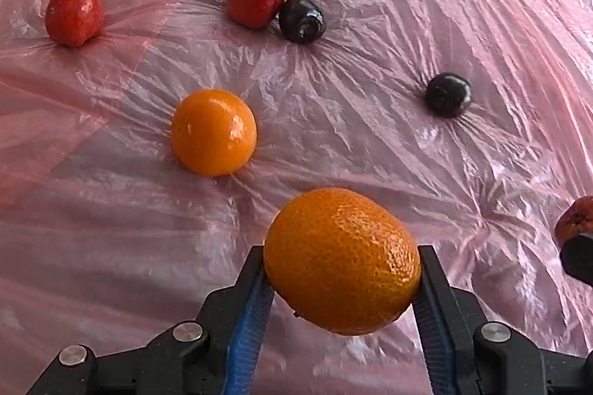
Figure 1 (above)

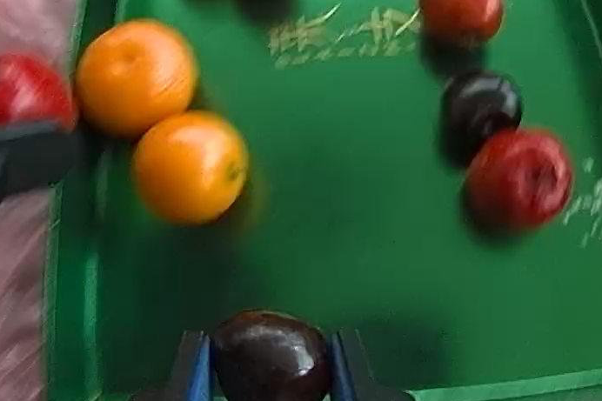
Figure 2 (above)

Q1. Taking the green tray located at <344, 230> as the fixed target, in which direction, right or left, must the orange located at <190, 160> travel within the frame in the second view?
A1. right

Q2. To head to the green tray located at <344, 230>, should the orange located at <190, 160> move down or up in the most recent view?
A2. down

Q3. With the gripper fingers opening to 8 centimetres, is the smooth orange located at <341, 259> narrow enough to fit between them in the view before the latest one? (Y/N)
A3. Y

